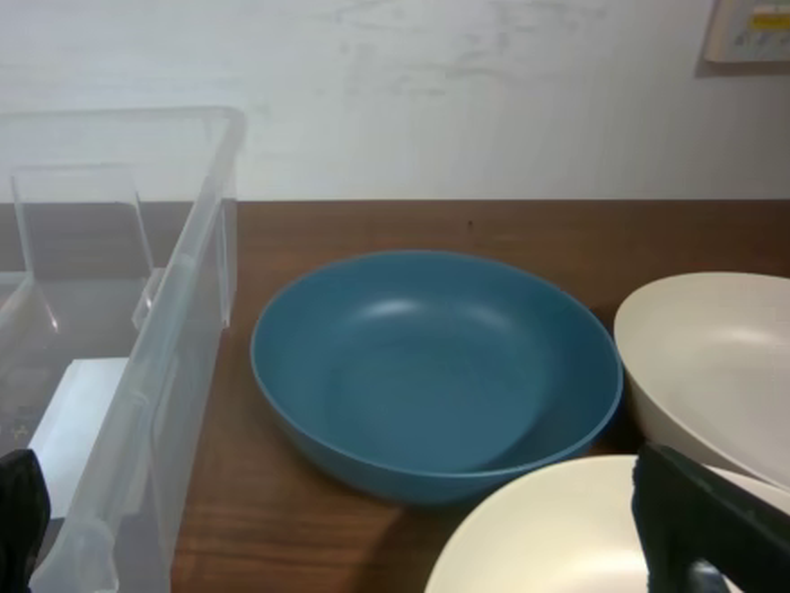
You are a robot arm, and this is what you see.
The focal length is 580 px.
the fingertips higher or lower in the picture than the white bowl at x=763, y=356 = lower
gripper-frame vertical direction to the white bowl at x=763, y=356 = down
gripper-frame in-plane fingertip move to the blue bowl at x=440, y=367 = 73 mm right, then 143 mm down
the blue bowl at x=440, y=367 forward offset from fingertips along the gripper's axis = 243 mm
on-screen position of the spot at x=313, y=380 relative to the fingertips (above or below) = above
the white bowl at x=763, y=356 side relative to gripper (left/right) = right
